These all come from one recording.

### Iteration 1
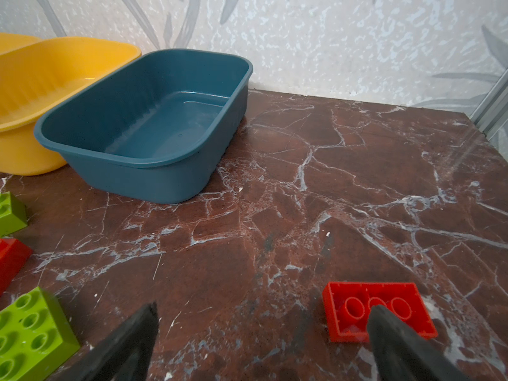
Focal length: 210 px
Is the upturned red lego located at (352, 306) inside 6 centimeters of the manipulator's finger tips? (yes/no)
No.


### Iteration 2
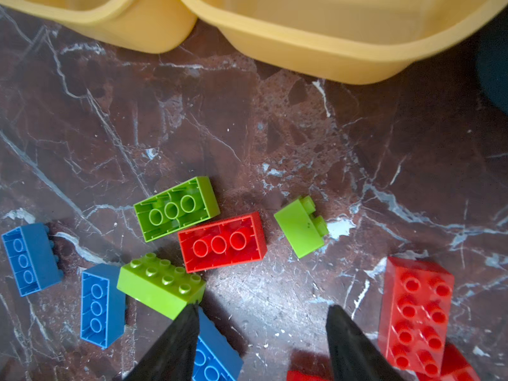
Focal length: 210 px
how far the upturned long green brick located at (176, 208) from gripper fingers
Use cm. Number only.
11.8

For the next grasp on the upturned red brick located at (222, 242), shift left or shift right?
left


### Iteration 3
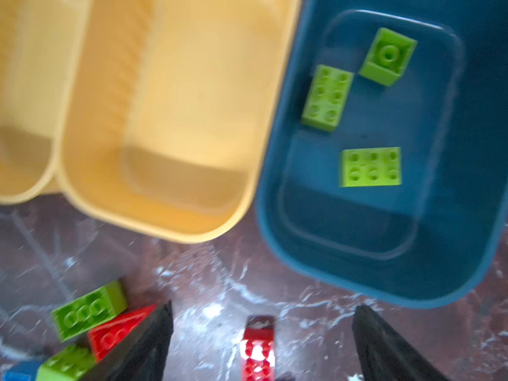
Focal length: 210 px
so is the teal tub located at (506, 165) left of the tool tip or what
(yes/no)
No.

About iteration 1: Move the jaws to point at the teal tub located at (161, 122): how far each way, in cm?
left: 14.0 / up: 3.2


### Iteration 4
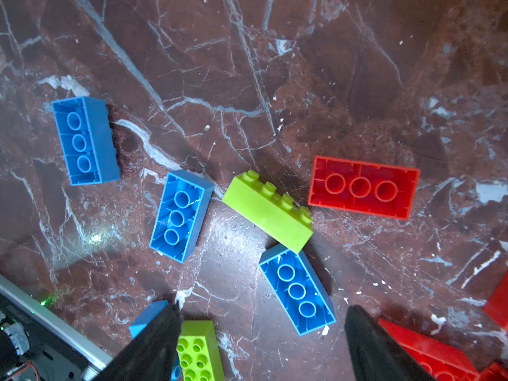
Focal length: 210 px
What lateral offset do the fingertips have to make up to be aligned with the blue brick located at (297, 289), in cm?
right: 3.1

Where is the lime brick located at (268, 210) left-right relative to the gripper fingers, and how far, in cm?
right: 0.8


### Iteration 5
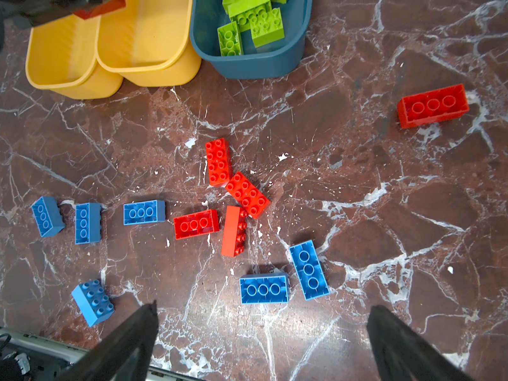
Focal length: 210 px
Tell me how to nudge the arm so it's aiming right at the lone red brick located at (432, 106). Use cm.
right: 21.5 / up: 5.8

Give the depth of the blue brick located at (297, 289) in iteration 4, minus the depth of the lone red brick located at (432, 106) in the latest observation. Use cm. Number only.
-9.3

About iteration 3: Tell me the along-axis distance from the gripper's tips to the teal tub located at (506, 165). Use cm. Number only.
7.4

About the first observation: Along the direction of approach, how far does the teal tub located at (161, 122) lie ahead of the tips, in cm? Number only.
26.2

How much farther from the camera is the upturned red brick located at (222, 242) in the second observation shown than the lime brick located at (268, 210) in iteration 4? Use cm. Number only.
2.3

